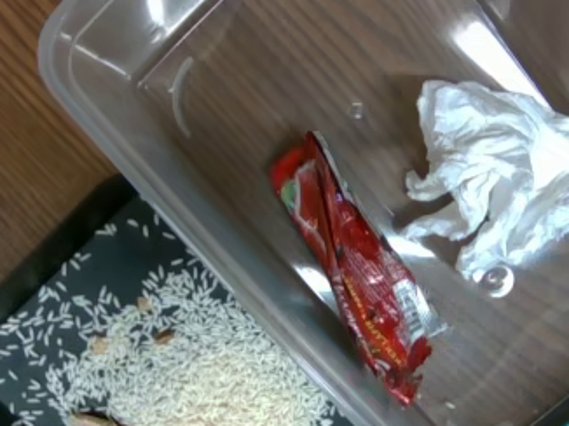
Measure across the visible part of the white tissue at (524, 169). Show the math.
True size ≈ 7.9 cm
Edge pixels: (511, 265), (535, 100)
Size in the image = √((535 - 511)² + (265 - 100)²) = 167 px
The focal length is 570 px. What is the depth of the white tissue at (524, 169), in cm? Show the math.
Distance = focal length × true size / size in the image = 570 × 7.9 / 167 = 27.0 cm
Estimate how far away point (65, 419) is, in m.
0.311
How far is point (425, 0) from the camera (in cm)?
28.1
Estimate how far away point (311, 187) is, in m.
0.273
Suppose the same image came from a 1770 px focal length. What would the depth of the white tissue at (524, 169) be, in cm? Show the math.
Distance = focal length × true size / size in the image = 1770 × 7.9 / 167 = 83.7 cm
